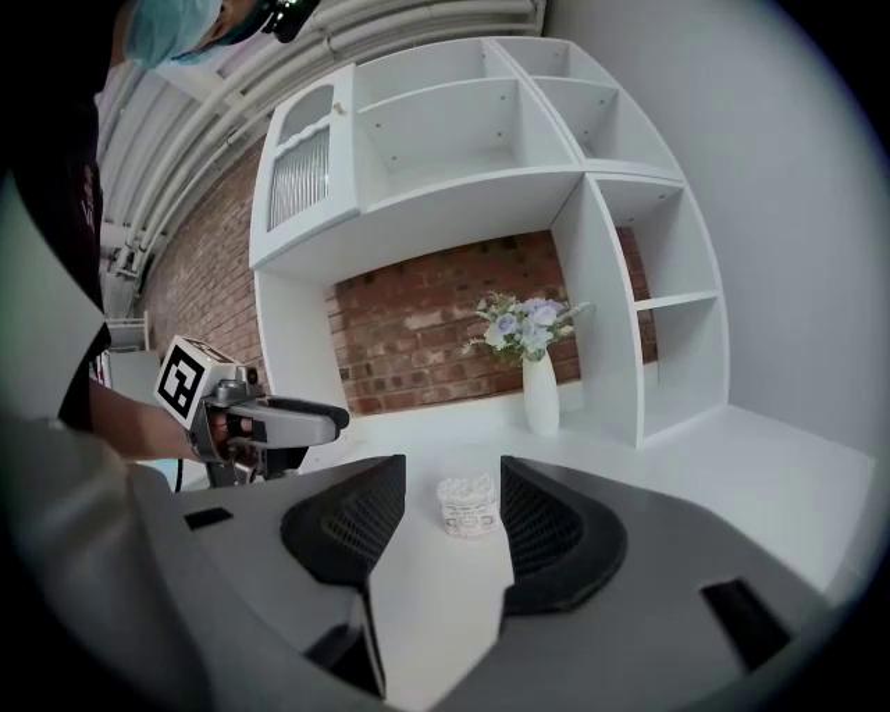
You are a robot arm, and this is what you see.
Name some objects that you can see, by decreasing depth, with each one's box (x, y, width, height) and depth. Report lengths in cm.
- white vase: [523, 352, 37, 85], 43.0 cm
- purple flower bouquet: [467, 292, 123, 70], 38.4 cm

